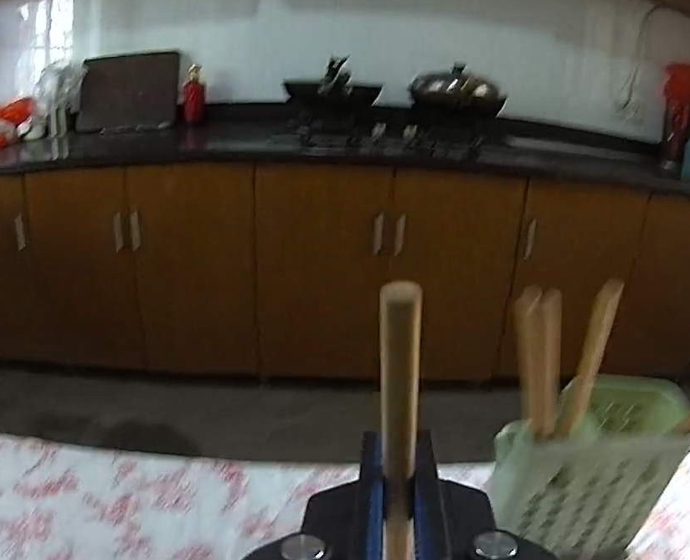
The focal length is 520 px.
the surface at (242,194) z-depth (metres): 1.37
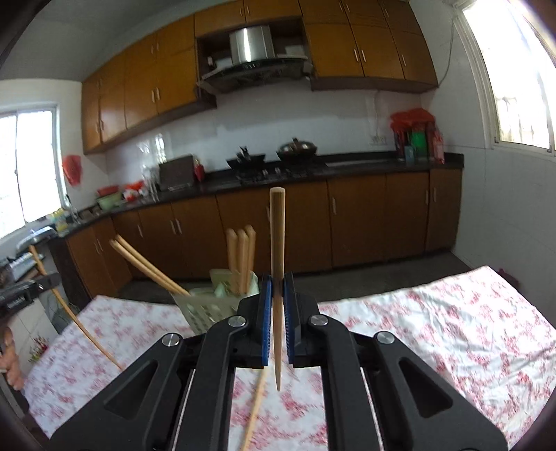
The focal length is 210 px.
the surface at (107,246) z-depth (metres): 1.48
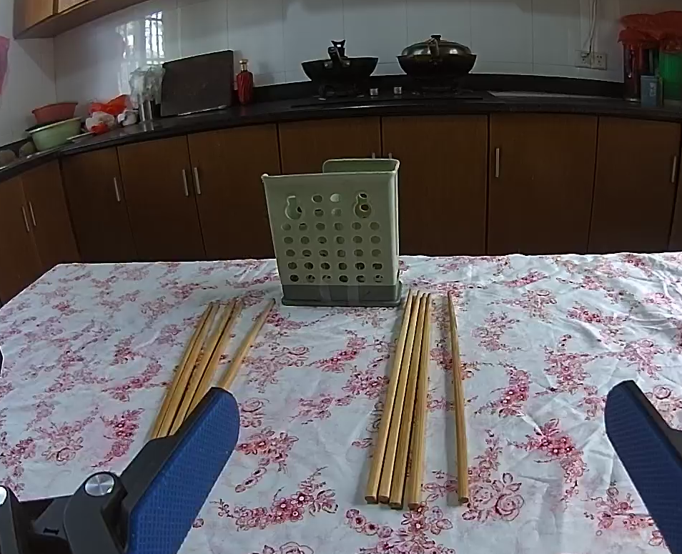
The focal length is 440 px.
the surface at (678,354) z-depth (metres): 0.31
